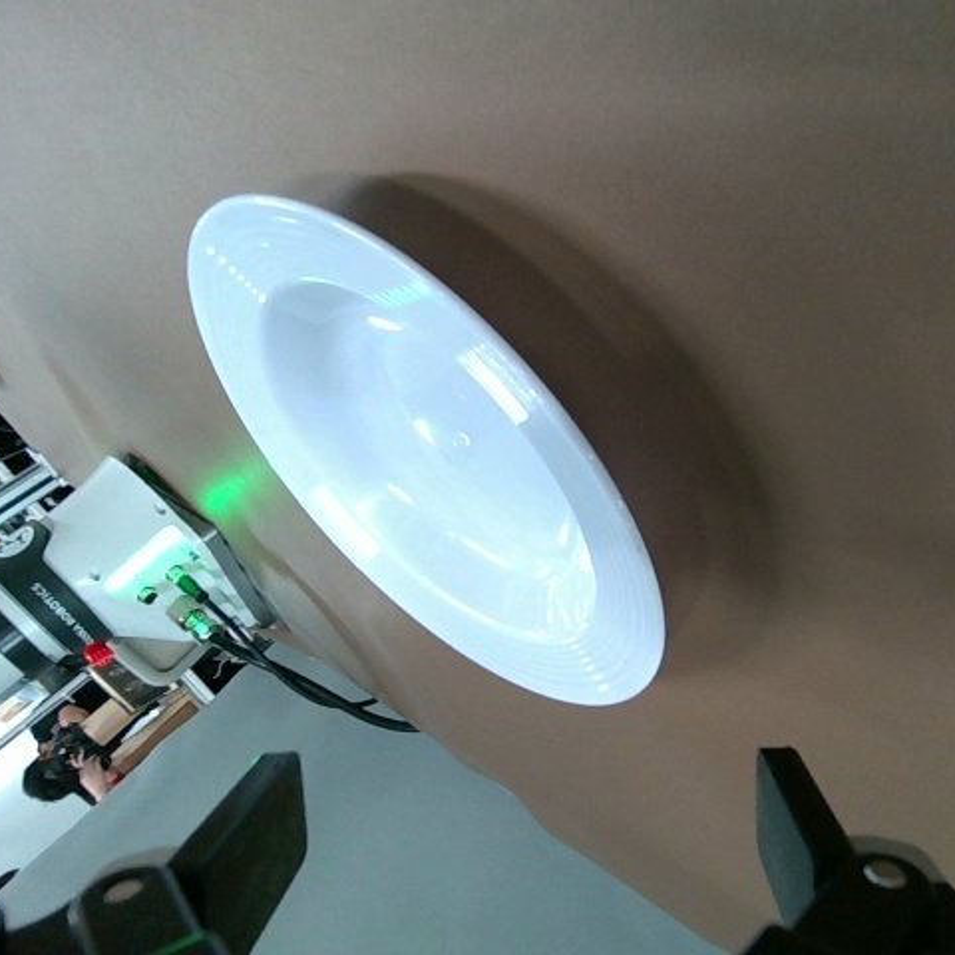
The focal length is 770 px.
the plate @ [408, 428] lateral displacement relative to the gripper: left by 5.8 cm
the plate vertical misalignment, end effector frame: up by 6.3 cm
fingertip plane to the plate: 15.6 cm
